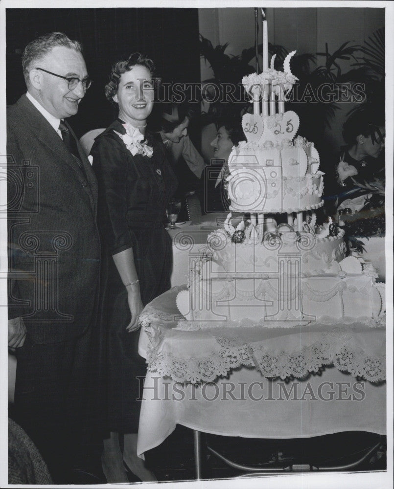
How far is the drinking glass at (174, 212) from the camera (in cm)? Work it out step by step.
Endpoints: (175, 199), (168, 228)
Physical size: about 14.1 cm
Apparent size = sqrt((175 - 168)^2 + (228 - 199)^2) = 30 px
Focal length: about 560 px
Depth = focal length * physical size / apparent size = 560 * 14.1 / 30 = 263.2 cm
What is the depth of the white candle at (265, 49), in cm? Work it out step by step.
Endpoints: (265, 20), (265, 71)
Physical size: about 24.0 cm
Apparent size = 71 - 20 = 51 px
Depth = focal length * physical size / apparent size = 560 * 24.0 / 51 = 263.5 cm
